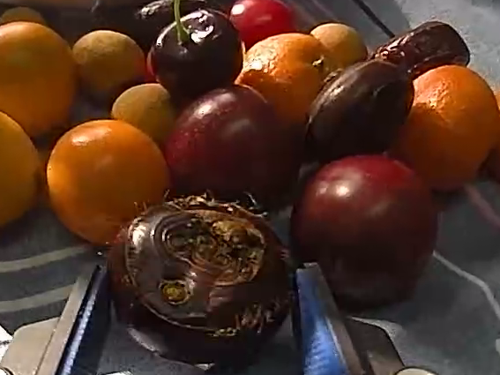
**With x increasing rightward in the image, would sorting the list [the orange at (108, 174), the dark wrinkled fruit at (202, 285)] by descending x leave it unchanged?**
No.

**With zero at the image's left edge, would a horizontal ruler reading at the dark wrinkled fruit at (202, 285) exceed one at the orange at (108, 174)?**
Yes.

